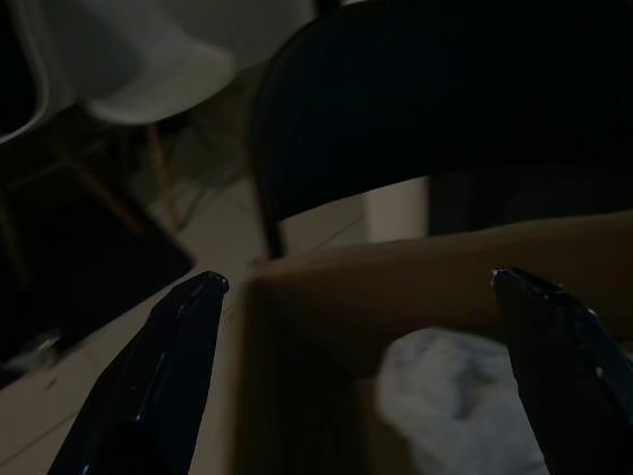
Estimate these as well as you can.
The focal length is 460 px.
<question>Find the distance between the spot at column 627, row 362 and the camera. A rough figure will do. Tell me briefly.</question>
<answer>The spot at column 627, row 362 has a depth from the camera of 73 millimeters.</answer>
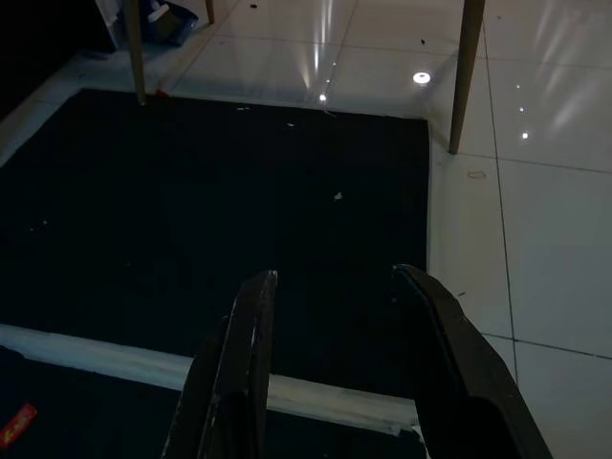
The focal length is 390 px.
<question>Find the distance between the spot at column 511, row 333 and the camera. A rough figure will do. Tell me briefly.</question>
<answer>The spot at column 511, row 333 has a depth from the camera of 839 millimeters.</answer>
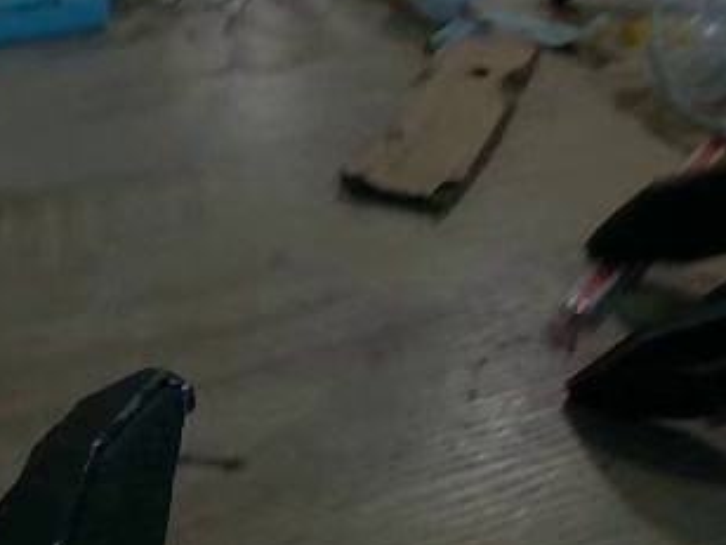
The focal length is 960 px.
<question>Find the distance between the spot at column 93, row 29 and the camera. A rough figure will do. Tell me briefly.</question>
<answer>The spot at column 93, row 29 has a depth from the camera of 441 millimeters.</answer>
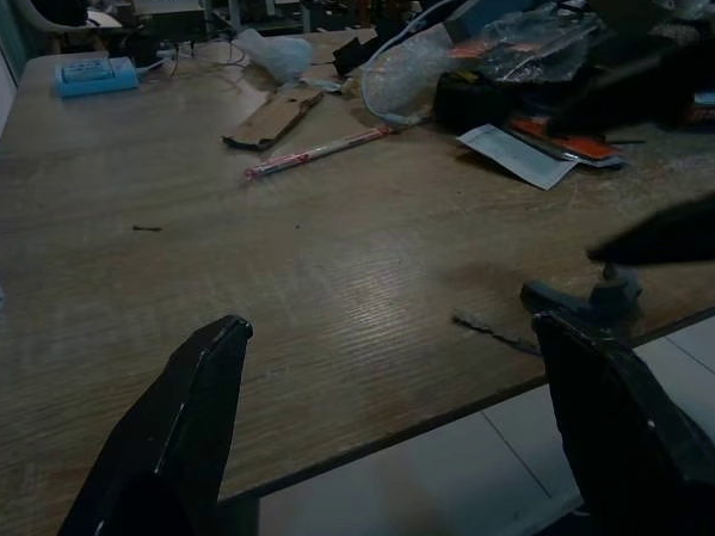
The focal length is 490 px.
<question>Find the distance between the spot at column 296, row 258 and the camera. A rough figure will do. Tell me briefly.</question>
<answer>The spot at column 296, row 258 has a depth from the camera of 266 millimeters.</answer>
